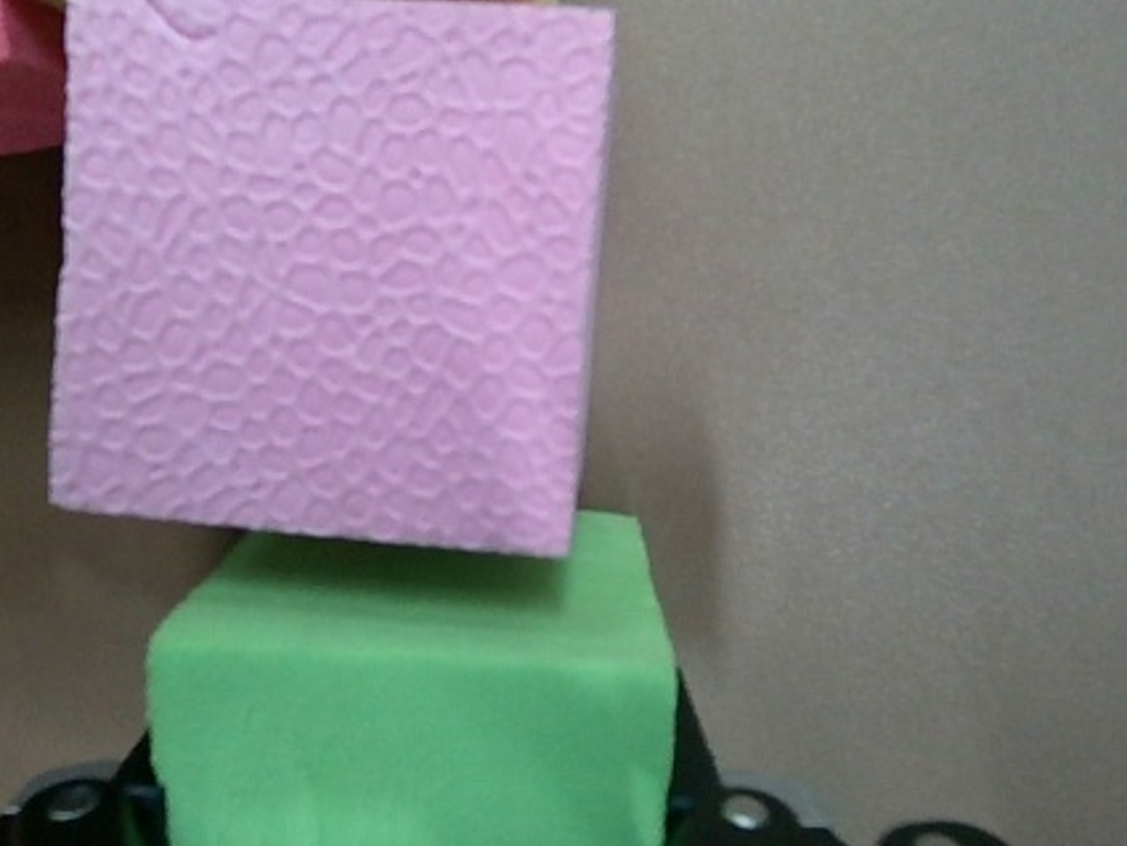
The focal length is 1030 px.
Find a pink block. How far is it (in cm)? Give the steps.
Pixel: (330, 266)
Endpoints: (64, 249), (593, 284)
Span in pixels = sqrt((593 - 64)^2 + (284 - 249)^2) = 530 px
Physical span: about 6.0 cm
Distance from the camera = focal length * physical span / span in pixels = 1030 * 6.0 / 530 = 11.7 cm
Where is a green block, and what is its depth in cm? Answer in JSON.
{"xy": [415, 757], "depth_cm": 11.4}
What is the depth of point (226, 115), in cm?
11.3
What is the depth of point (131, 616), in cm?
18.1
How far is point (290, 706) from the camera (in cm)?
11.4
